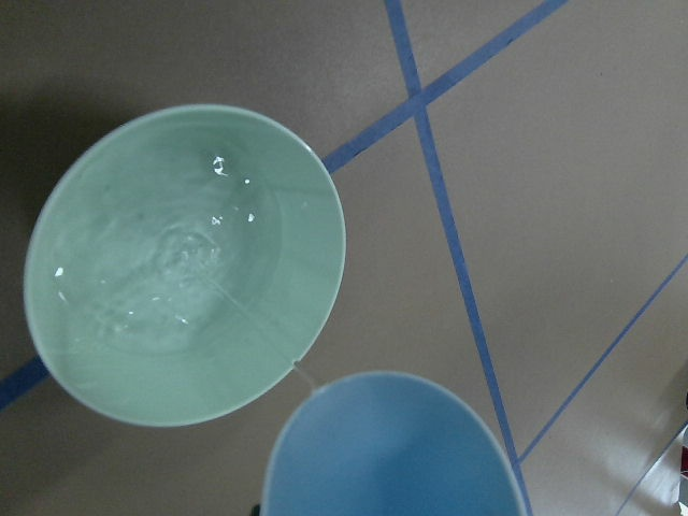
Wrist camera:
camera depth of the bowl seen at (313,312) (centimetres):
22.6
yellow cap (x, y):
Not in this picture.
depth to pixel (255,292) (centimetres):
23.8
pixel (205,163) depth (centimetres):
20.8
